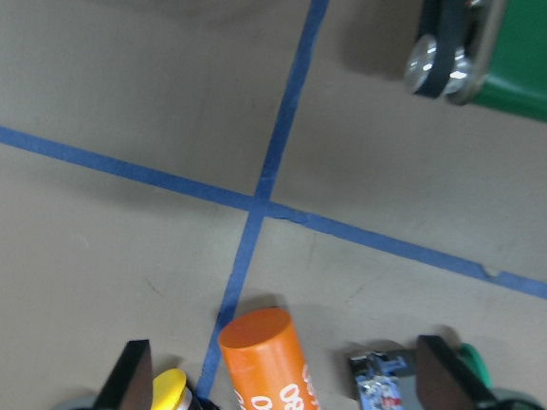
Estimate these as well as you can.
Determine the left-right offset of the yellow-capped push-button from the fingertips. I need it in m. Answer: left 0.060
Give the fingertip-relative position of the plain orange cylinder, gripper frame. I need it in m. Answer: left 0.000, down 0.049, forward 0.079
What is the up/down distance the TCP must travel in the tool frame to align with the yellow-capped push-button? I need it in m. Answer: down 0.076
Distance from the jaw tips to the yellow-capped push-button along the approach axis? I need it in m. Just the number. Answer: 0.099
